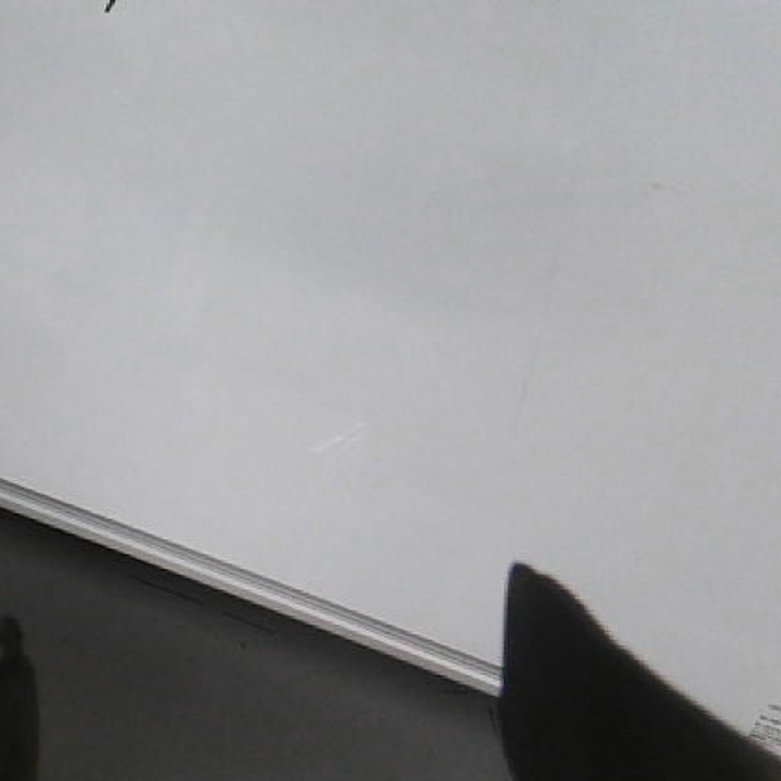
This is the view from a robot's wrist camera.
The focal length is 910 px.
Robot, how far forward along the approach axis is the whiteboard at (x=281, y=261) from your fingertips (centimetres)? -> 30.5 cm.
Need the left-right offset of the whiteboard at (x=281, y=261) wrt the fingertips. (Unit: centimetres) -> Right 0.6 cm.
